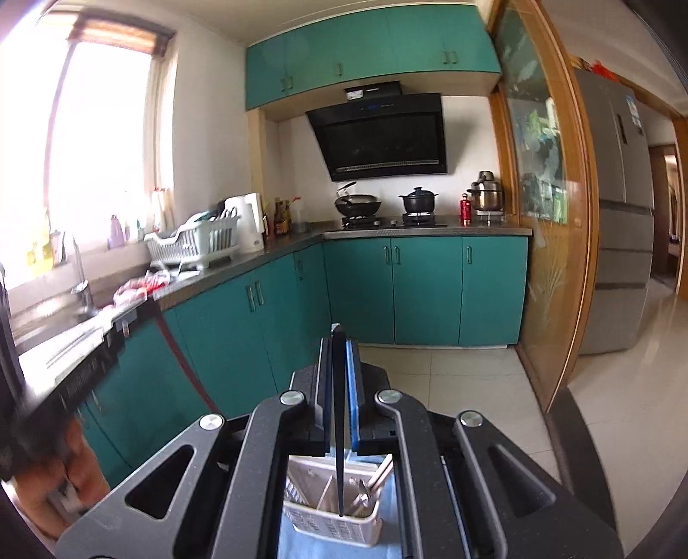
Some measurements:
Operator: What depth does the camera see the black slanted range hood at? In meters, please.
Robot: 1.63
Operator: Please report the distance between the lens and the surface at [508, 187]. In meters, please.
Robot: 1.56
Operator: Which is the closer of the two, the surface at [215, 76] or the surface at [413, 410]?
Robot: surface at [413, 410]
